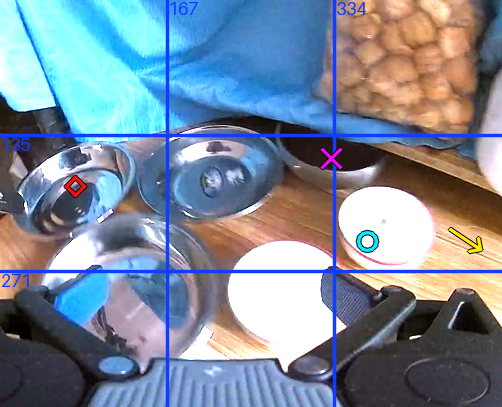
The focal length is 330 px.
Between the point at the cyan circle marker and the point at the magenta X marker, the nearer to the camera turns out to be the point at the cyan circle marker.
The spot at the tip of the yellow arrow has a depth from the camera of 306 mm.
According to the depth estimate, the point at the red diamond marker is 392 mm from the camera.
